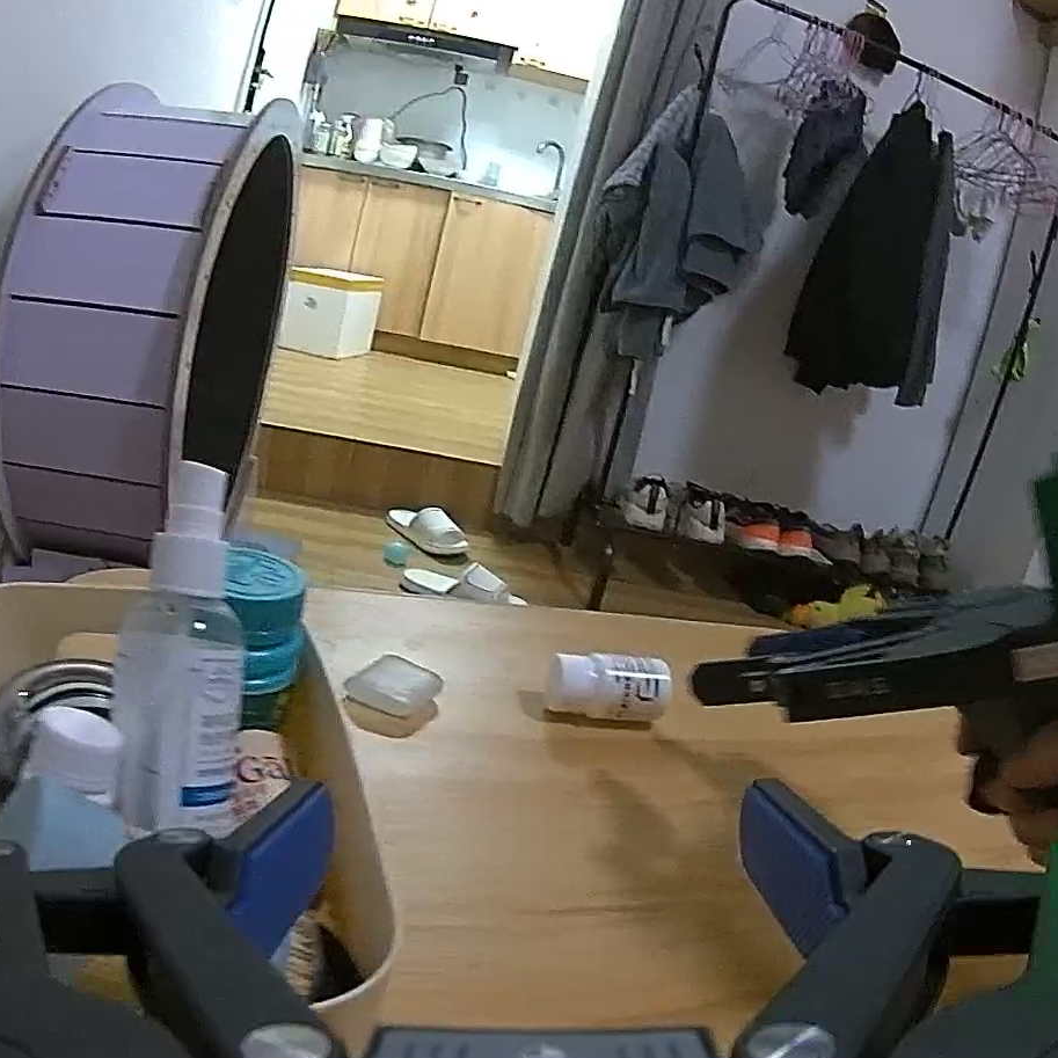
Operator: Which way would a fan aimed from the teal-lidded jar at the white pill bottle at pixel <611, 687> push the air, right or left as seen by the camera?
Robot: right
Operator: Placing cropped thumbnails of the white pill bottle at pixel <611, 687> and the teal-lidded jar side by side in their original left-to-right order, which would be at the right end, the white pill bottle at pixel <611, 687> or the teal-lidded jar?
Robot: the white pill bottle
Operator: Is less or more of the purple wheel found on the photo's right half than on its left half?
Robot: less
